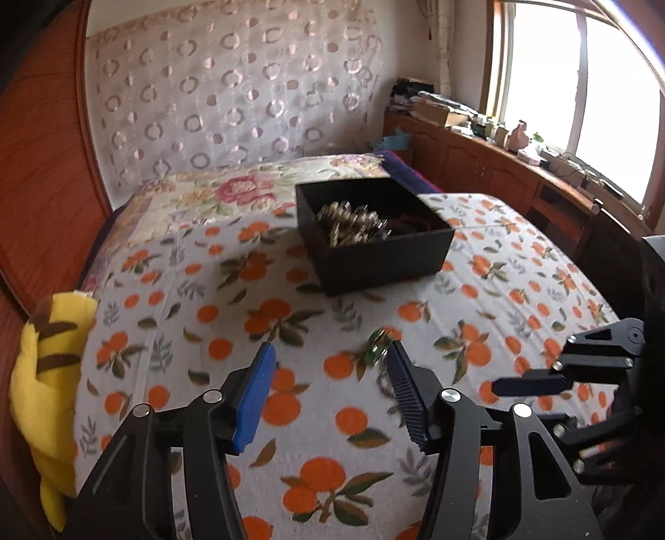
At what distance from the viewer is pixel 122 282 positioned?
0.231 metres

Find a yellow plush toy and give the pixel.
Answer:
(50, 374)

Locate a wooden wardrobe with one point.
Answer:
(37, 166)

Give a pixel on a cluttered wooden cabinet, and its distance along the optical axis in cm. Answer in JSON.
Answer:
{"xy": [490, 158], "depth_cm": 114.4}

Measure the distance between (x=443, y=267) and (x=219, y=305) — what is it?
235 mm

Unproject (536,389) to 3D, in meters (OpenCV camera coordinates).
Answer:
(0.132, 0.068, 0.115)

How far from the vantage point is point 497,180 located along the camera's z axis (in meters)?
1.158

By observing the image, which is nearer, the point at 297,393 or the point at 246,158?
the point at 297,393

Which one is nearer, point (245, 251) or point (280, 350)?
point (280, 350)

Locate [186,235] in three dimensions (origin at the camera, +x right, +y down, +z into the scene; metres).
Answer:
(-0.192, -0.062, 0.296)

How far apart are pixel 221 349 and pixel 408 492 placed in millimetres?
171

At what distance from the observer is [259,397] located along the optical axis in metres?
0.089

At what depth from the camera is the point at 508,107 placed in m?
1.242

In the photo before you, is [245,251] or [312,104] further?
[312,104]

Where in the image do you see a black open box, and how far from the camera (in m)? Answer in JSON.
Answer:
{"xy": [374, 232], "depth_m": 0.201}

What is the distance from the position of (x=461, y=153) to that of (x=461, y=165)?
0.083 meters

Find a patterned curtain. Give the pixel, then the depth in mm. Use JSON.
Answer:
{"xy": [232, 92], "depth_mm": 1381}

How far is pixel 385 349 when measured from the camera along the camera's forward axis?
7.53 inches

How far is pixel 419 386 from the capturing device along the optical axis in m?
0.082

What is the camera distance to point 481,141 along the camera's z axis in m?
1.251

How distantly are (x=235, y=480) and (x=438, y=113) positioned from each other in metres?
1.991

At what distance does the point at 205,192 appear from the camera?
1.001 metres
